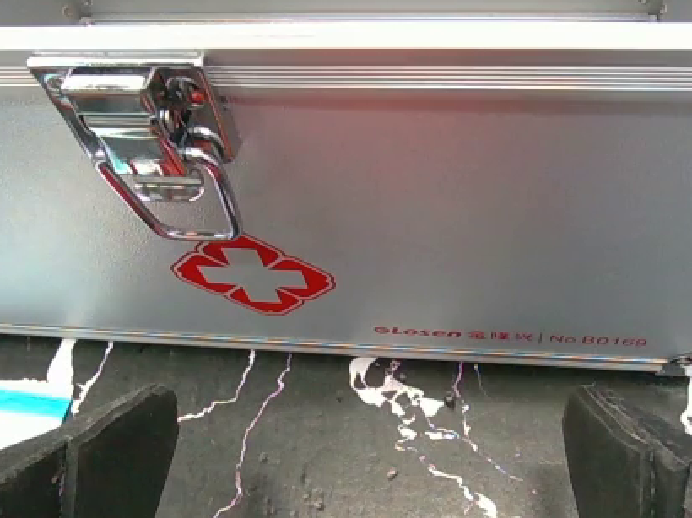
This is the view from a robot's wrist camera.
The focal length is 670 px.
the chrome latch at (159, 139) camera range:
115 millimetres
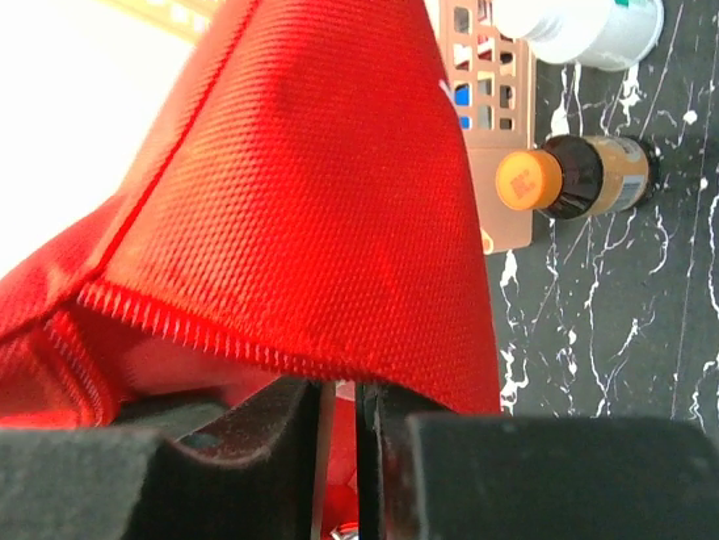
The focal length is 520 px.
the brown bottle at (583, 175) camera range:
252 millimetres
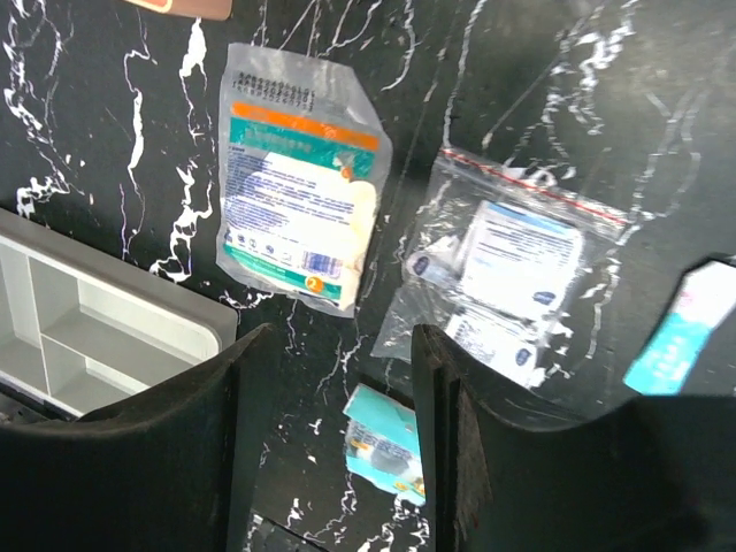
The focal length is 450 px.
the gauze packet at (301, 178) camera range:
238 millimetres
